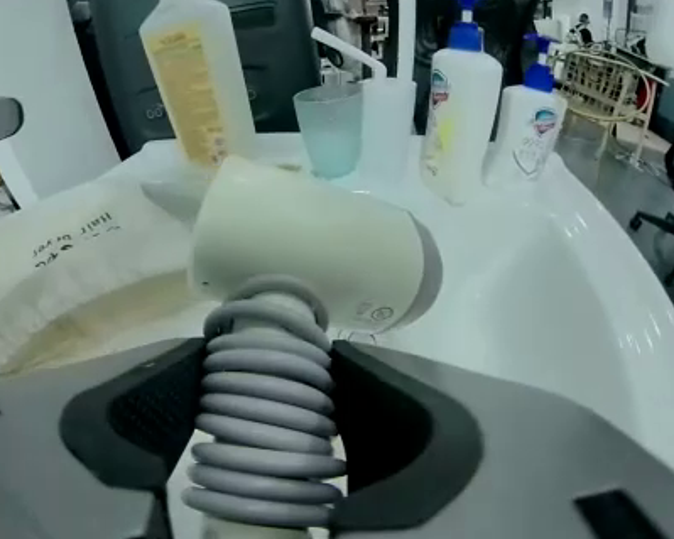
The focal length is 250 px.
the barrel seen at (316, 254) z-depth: 4.3 in.
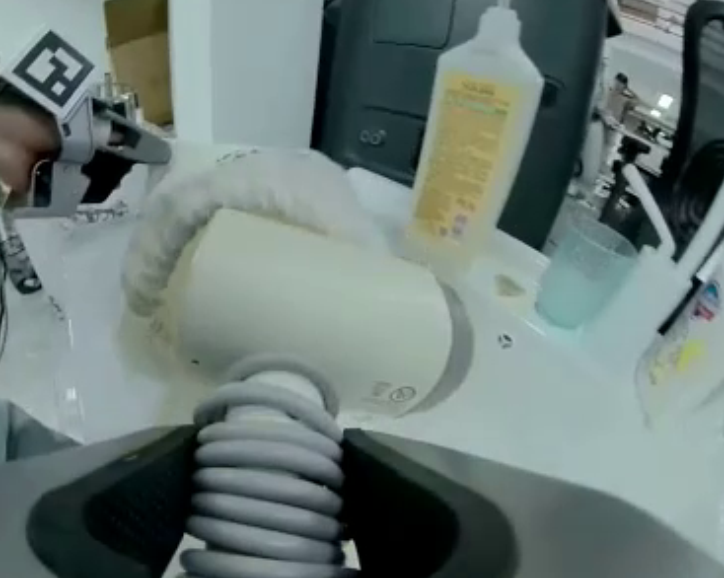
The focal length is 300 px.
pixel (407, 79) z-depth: 20.2 in.
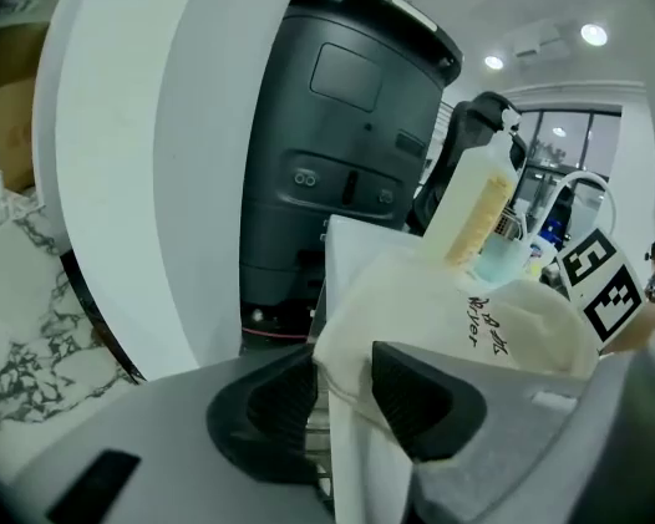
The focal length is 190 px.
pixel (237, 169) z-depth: 11.8 in.
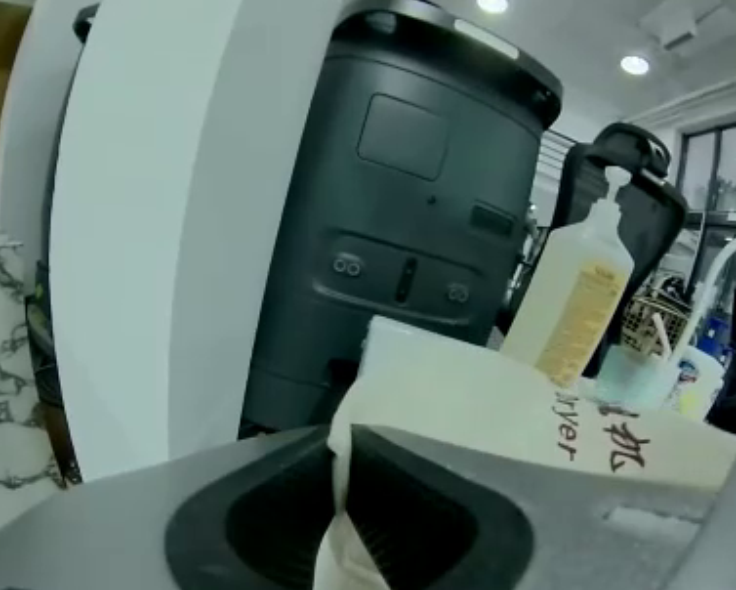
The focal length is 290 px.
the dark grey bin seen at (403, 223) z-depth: 20.3 in.
